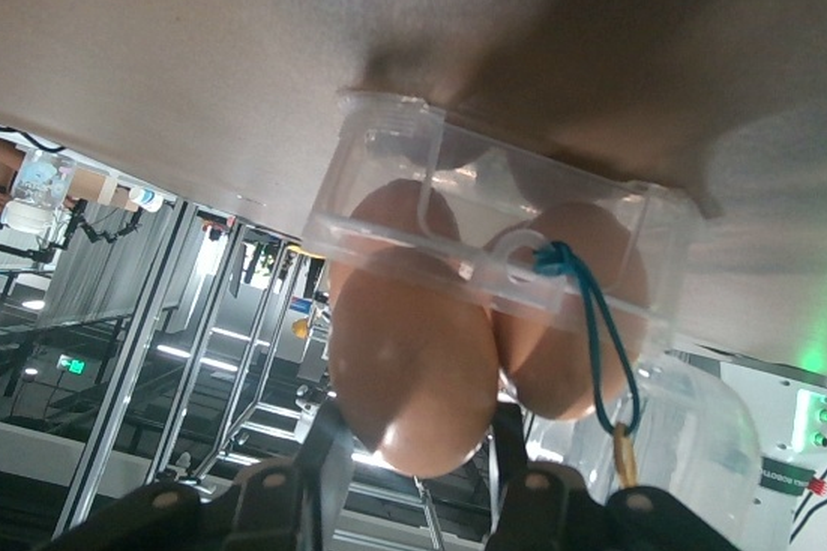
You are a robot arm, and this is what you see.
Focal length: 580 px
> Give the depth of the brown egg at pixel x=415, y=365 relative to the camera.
13.7 cm
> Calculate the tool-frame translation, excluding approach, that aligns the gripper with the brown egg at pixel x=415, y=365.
left by 0.1 cm; up by 3.0 cm
